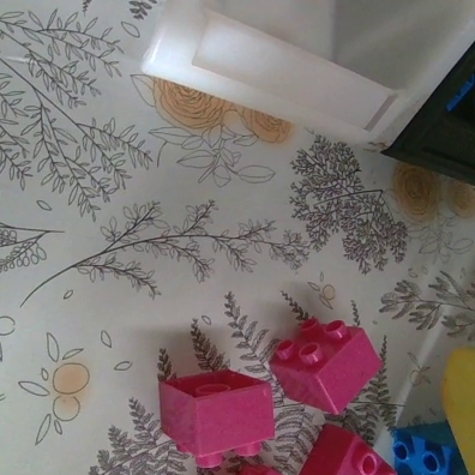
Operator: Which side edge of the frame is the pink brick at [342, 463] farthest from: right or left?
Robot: Left
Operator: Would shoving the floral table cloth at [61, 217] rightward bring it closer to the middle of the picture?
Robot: Yes
